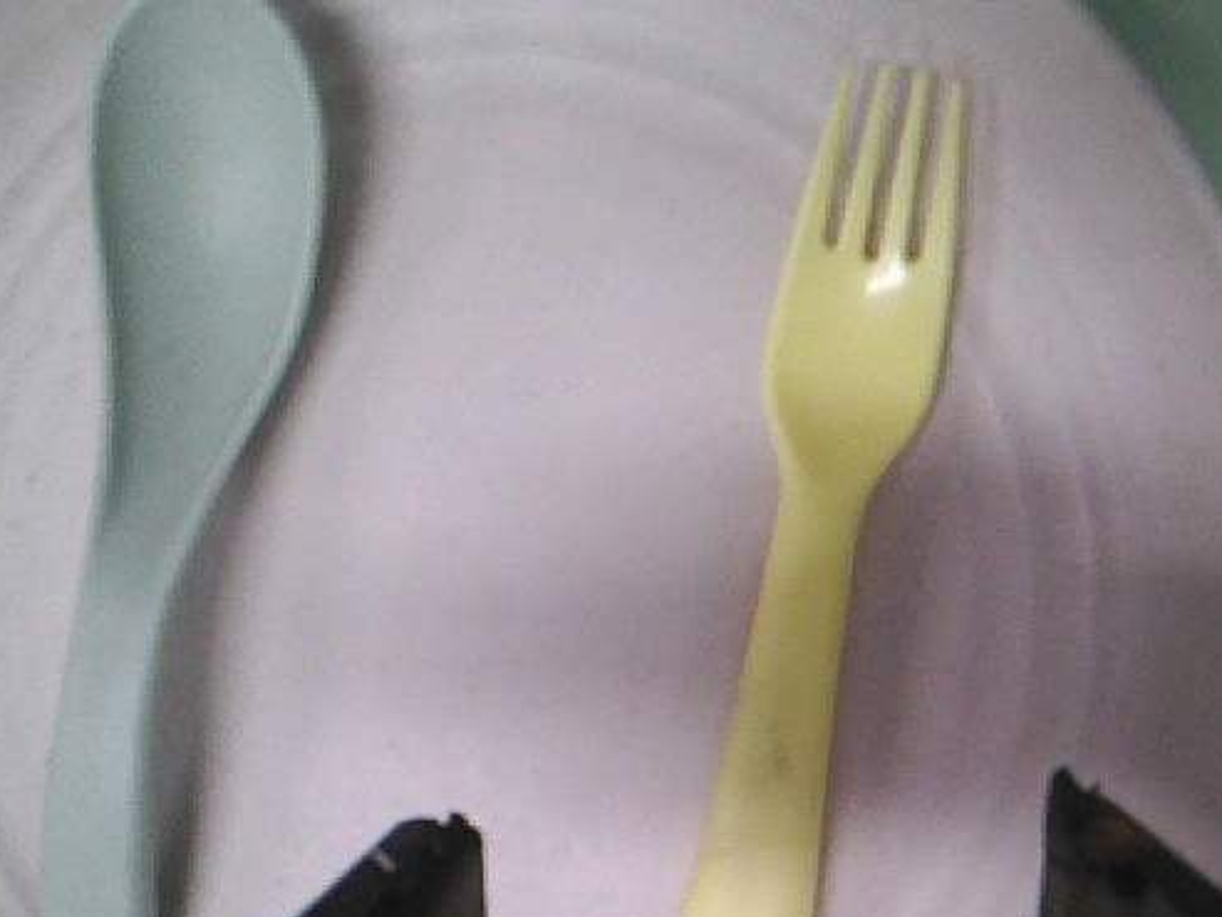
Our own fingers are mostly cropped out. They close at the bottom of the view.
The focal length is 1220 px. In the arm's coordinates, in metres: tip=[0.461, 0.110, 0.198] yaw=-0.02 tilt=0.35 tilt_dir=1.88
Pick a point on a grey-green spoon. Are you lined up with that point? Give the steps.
Grey-green spoon: at (206, 112)
Spot straight below the gripper: (807, 769)
Offset right in the image: about -0.083 m
Offset up in the image: about 0.095 m
Image right, in the arm's axes = (cos(yaw), sin(yaw)) = (cos(-0.02), sin(-0.02)) = (1.000, -0.020)
Image up, in the arm's axes = (-sin(yaw), cos(yaw)) = (0.020, 1.000)
Move = offset right * image right + offset up * image up = -0.083 * (1.000, -0.020) + 0.095 * (0.020, 1.000) = (-0.081, 0.097) m
Target = tip + move = (0.461, 0.110) + (-0.081, 0.097) = (0.380, 0.207) m
Length of the move = sqrt((-0.081)^2 + 0.097^2) = 0.126 m
Lined up (within 0.02 m)? 0.126 >= 0.02, so no
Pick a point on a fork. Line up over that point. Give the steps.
Fork: at (856, 348)
Spot straight below the gripper: (807, 769)
Offset right in the image: about 0.008 m
Offset up in the image: about 0.061 m
Image right, in the arm's axes = (cos(yaw), sin(yaw)) = (cos(-0.02), sin(-0.02)) = (1.000, -0.020)
Image up, in the arm's axes = (-sin(yaw), cos(yaw)) = (0.020, 1.000)
Move = offset right * image right + offset up * image up = 0.008 * (1.000, -0.020) + 0.061 * (0.020, 1.000) = (0.009, 0.061) m
Target = tip + move = (0.461, 0.110) + (0.009, 0.061) = (0.470, 0.171) m
Length of the move = sqrt(0.009^2 + 0.061^2) = 0.062 m
Lined up to begin with (within 0.02 m)? 0.062 >= 0.02, so no
